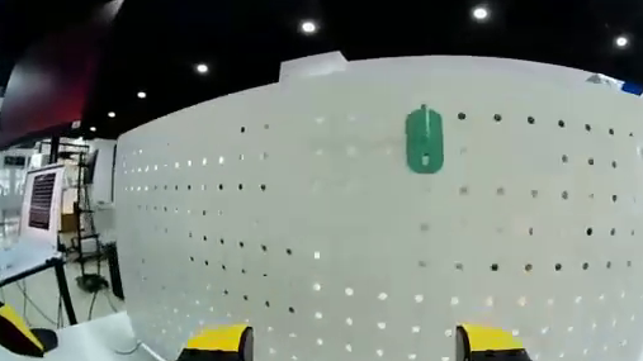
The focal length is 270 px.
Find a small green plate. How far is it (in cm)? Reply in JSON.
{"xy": [422, 139], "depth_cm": 17.5}
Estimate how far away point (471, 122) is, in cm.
16.5
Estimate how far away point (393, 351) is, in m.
0.19
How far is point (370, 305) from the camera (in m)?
0.19
